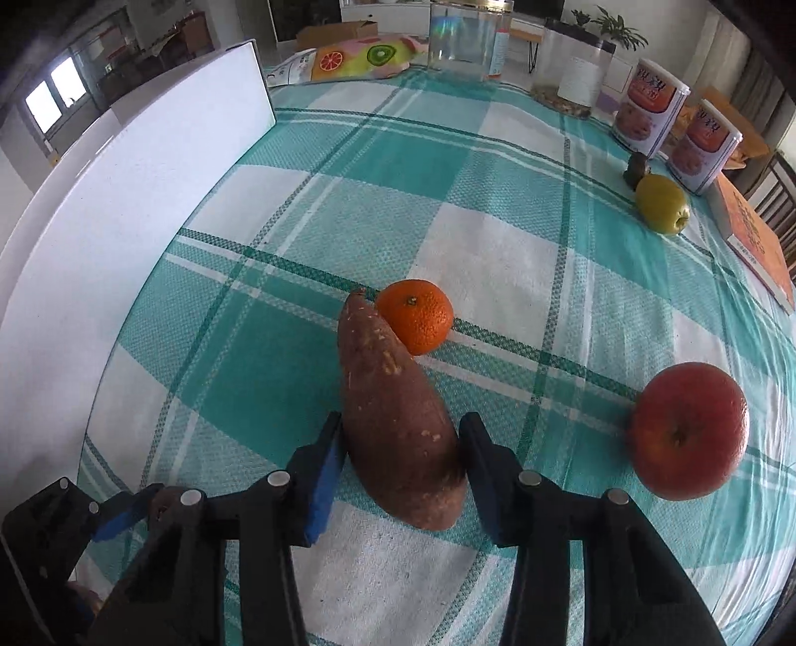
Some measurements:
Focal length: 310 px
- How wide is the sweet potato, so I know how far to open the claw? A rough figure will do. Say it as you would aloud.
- thirty-eight millimetres
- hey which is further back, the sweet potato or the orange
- the orange
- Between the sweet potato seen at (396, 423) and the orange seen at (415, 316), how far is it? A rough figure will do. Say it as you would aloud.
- forty-six millimetres
